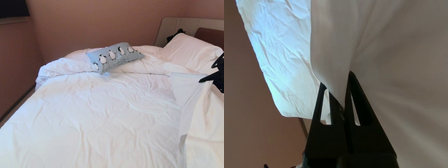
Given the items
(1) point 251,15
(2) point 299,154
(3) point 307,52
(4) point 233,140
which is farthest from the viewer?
(2) point 299,154

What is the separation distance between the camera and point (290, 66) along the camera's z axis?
31.92 inches

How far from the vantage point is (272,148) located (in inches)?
72.66

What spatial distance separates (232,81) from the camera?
5.475 ft

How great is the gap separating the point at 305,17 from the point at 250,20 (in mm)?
510

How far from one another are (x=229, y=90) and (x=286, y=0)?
1338 mm

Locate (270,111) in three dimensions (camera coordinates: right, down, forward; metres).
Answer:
(-0.746, 0.310, 1.888)

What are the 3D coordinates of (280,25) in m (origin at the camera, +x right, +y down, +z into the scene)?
(-0.263, -0.274, 0.777)

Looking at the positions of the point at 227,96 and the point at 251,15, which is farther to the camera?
the point at 227,96

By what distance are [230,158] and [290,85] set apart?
49.40 inches

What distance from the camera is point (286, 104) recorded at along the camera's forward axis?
94.7 centimetres

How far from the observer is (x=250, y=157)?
5.495 feet

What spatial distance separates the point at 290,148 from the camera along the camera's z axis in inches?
78.17

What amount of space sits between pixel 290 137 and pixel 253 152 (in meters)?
0.441

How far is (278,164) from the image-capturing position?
1.856 meters

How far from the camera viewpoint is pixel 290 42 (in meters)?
0.762

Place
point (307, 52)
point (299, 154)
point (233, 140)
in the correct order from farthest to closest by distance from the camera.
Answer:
1. point (299, 154)
2. point (233, 140)
3. point (307, 52)

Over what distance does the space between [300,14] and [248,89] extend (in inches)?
54.80

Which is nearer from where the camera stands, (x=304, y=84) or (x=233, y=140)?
(x=304, y=84)

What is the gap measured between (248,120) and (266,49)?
1.106m

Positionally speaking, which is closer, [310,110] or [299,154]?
[310,110]

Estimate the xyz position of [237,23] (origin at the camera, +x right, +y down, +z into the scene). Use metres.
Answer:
(-1.087, -0.665, 1.783)

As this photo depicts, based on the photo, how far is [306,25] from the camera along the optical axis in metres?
0.656
